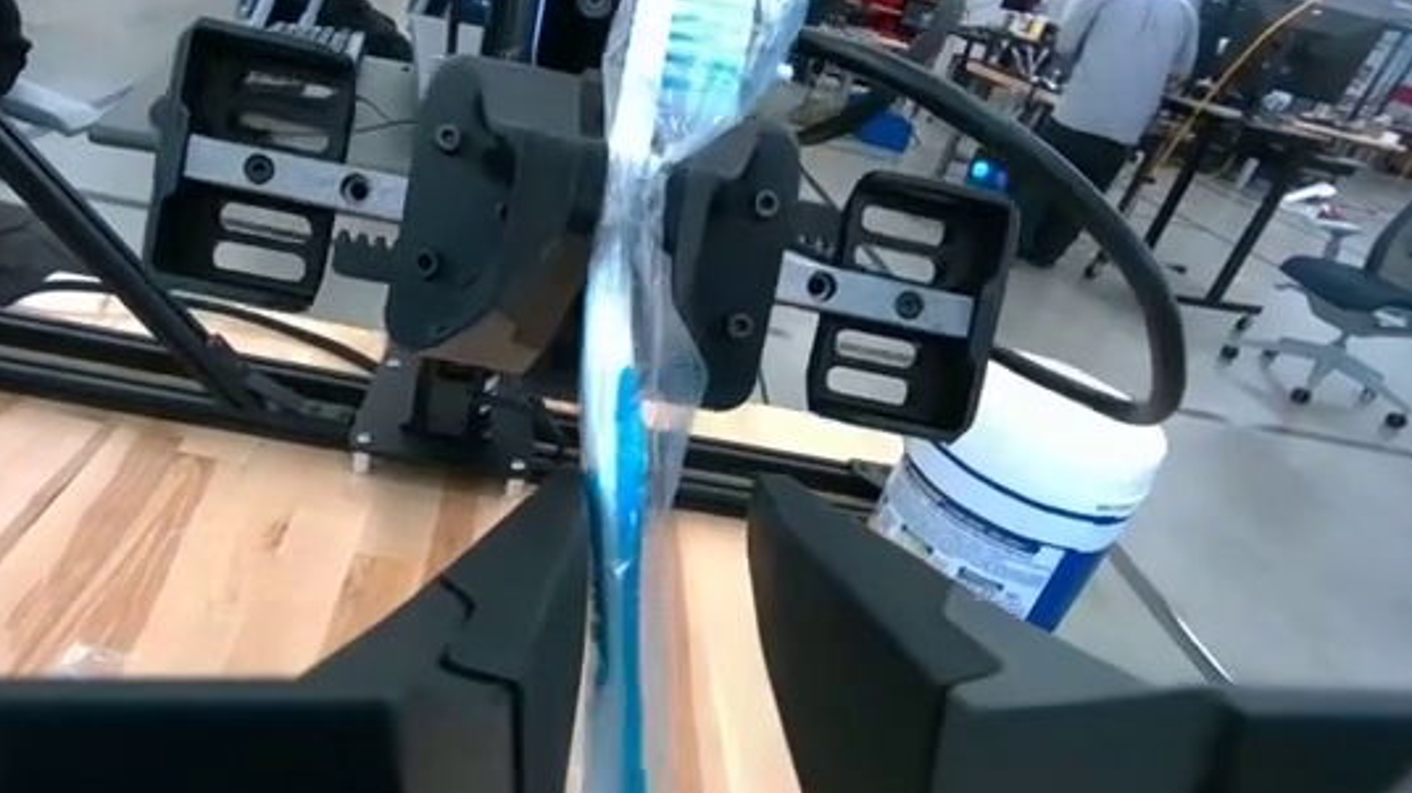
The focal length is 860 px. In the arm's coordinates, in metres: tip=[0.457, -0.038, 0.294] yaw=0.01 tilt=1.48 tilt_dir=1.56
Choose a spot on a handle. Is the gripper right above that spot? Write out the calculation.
Handle: pixel (609, 478)
Where the gripper would land: (670, 505)
Error right in the image ≈ -0.009 m
Error up in the image ≈ -0.004 m
Image right, in the arm's axes = (cos(yaw), sin(yaw)) = (cos(0.01), sin(0.01)) = (1.000, 0.010)
Image up, in the arm's axes = (-sin(yaw), cos(yaw)) = (-0.010, 1.000)
Move = error right × image right + error up × image up = -0.009 × (1.000, 0.010) + (-0.004) × (-0.010, 1.000) = (-0.009, -0.004) m
New position = tip + move = (0.457, -0.038) + (-0.009, -0.004) = (0.448, -0.042) m
Length of the move = √((-0.009)² + (-0.004)²) = 0.010 m
Lined up (within 0.02 m)? 0.010 < 0.02, so yes
